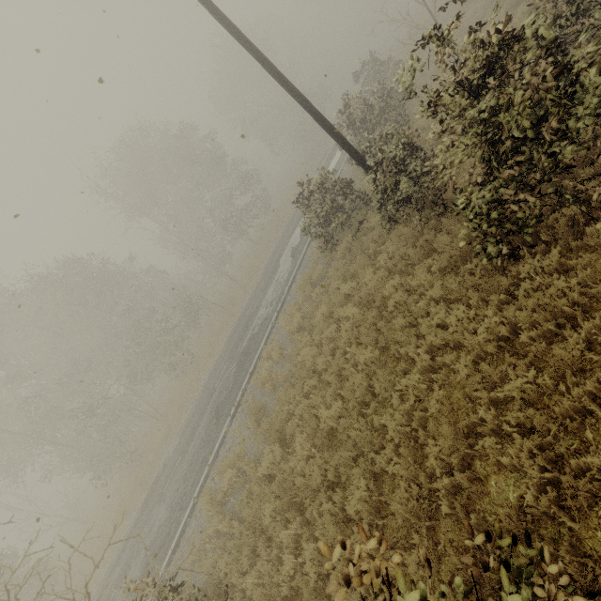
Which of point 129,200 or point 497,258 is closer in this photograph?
point 497,258

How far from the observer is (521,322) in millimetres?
4805

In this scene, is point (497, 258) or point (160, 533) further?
point (160, 533)

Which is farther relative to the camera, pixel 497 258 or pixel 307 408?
pixel 307 408

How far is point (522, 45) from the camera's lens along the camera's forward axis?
448 cm

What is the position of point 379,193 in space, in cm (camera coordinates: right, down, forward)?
(230, -310, 873)

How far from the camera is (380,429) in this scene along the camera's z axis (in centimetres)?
614

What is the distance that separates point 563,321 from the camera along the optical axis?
4.48 m

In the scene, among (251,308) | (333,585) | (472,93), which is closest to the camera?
(333,585)

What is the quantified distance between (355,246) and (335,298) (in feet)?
6.99

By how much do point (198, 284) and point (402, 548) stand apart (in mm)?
24018

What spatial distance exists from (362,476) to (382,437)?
0.91 meters

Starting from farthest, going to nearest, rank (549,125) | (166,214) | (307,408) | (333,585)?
(166,214), (307,408), (549,125), (333,585)

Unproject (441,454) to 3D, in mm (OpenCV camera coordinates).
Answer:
(2212, 2403, 4703)

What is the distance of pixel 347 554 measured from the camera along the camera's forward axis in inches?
94.0

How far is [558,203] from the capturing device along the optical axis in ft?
18.7

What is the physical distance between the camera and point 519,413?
405 cm

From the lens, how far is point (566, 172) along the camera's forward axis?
15.8 ft

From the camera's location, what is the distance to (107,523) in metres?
19.0

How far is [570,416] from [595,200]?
12.8 feet

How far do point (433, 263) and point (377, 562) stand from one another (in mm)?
6613
